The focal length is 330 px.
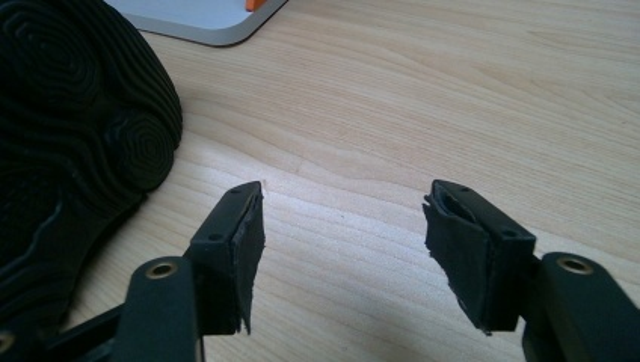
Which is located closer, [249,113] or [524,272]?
[524,272]

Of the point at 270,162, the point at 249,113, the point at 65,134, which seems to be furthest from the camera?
the point at 249,113

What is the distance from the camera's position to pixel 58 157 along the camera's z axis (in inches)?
4.71

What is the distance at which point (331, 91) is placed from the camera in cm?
20.7

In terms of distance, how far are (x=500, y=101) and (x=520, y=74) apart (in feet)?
0.10

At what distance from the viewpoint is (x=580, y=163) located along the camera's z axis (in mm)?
163

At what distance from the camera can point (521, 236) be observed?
68 mm

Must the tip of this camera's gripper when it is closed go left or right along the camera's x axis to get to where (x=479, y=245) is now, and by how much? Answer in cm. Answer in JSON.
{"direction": "right", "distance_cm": 2.7}

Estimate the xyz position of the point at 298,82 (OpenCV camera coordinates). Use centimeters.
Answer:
(-1.4, -6.4, 21.4)

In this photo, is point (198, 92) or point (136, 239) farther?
point (198, 92)

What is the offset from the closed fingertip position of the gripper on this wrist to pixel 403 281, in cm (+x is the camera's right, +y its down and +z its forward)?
(2.6, 3.5, 2.3)

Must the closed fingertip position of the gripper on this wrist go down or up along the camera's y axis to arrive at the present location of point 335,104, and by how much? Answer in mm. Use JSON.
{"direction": "up", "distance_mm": 53}

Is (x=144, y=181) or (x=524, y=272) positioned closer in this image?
(x=524, y=272)

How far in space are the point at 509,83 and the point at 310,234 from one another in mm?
156

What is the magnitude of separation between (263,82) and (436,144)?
4.60 inches

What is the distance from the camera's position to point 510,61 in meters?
0.21

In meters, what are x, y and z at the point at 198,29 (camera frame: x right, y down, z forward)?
(-0.088, -0.111, 0.239)

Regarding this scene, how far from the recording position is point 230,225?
7.5 centimetres

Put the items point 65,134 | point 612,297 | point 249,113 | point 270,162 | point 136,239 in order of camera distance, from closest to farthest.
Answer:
1. point 612,297
2. point 65,134
3. point 136,239
4. point 270,162
5. point 249,113

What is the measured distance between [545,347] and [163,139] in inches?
6.83

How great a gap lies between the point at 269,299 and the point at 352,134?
97 millimetres

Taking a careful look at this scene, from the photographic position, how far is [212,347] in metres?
0.12

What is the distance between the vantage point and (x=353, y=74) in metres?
0.21

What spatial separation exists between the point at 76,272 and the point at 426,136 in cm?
17.5

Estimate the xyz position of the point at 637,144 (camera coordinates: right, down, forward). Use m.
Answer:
(0.164, -0.019, 0.168)

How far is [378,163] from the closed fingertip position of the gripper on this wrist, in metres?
0.06

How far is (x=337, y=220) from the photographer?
153 mm
